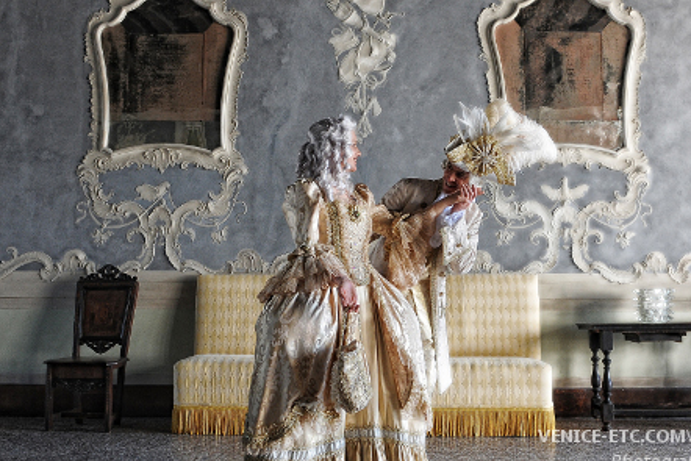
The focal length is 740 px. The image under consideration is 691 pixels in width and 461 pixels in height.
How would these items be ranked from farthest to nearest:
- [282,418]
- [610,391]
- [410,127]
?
1. [410,127]
2. [610,391]
3. [282,418]

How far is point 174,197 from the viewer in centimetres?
600

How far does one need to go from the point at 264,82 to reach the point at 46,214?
2.04 metres

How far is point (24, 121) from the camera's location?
20.3ft

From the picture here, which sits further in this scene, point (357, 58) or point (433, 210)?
point (357, 58)

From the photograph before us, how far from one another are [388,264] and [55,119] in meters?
4.11

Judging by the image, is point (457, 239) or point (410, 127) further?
point (410, 127)

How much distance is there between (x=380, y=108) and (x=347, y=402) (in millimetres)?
3687

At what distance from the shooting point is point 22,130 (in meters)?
6.20

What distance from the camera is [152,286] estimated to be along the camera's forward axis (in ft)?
19.5

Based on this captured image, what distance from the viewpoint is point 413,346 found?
9.54ft

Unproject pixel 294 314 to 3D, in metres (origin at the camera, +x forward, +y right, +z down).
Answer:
(2.73, -0.18, 0.31)

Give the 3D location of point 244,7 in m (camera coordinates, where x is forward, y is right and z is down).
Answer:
(6.11, -0.81, -1.81)

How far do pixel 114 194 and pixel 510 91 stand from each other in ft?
10.6

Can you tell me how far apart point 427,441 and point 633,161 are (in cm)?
276

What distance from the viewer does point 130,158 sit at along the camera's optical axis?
6.05 meters

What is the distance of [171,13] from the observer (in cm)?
613

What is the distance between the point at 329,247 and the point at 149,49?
13.1 feet

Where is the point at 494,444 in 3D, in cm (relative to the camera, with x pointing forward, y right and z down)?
(455, 93, 133)

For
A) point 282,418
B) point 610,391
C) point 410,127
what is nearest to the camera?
point 282,418

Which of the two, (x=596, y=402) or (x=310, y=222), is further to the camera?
(x=596, y=402)

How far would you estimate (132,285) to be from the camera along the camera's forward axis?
577cm

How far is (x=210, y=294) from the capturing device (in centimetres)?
569
